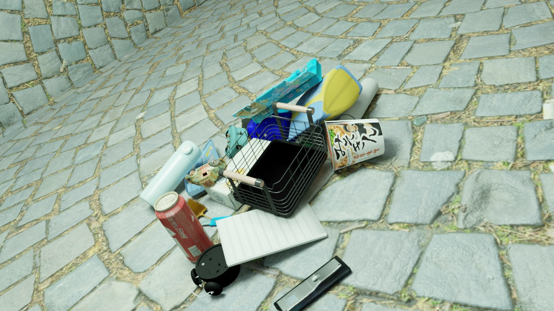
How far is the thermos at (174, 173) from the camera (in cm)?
111.5
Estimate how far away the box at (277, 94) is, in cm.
104.4
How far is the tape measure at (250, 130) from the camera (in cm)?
121.3
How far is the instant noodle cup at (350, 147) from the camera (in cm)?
94.0
